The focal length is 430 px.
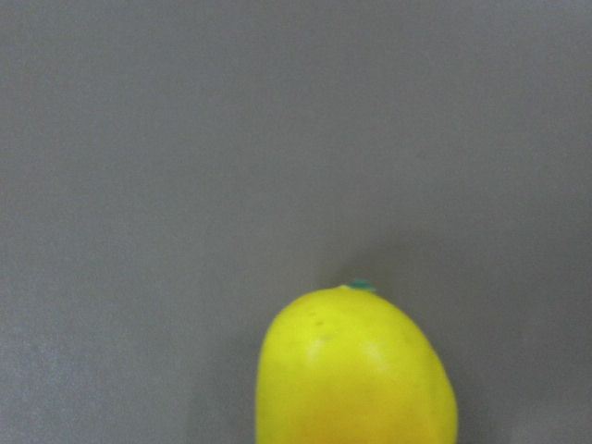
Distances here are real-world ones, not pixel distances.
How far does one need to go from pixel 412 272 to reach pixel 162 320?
0.103 meters

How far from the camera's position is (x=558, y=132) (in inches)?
6.39

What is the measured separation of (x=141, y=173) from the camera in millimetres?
173

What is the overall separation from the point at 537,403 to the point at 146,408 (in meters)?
0.159

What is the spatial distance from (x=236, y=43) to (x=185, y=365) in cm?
13.1

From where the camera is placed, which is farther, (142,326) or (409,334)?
(142,326)

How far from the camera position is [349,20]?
164 mm

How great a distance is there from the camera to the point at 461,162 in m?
0.165

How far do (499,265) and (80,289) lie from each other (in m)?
0.170

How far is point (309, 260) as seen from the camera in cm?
17.1

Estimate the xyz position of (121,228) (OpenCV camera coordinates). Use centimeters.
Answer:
(-7.1, 0.2, 17.5)

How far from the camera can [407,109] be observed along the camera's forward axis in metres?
0.165

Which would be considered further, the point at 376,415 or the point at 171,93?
the point at 171,93

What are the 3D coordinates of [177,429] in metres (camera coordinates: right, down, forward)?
(-0.050, 0.086, 0.180)

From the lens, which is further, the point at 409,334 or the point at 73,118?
the point at 73,118

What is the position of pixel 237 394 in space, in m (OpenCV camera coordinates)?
(-0.024, 0.070, 0.177)

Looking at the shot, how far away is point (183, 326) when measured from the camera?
0.176 m

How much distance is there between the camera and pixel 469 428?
0.172 metres

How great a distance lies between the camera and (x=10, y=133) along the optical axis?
0.574ft

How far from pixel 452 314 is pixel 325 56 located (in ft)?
0.369

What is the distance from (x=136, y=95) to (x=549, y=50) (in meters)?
0.160
